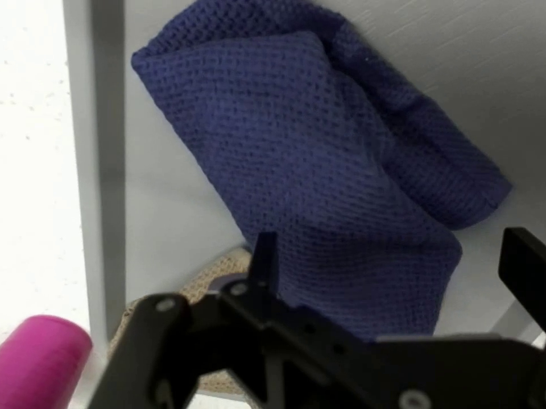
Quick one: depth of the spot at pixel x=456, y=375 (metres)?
0.079 metres
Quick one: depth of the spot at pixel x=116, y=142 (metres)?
0.234 metres
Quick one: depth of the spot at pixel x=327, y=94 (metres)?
0.153 metres
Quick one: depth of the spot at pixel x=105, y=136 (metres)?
0.227 metres
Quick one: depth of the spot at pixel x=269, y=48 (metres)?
0.165 metres
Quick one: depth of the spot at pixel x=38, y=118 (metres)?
0.238 metres
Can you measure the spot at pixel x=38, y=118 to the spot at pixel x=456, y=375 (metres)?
0.241 metres
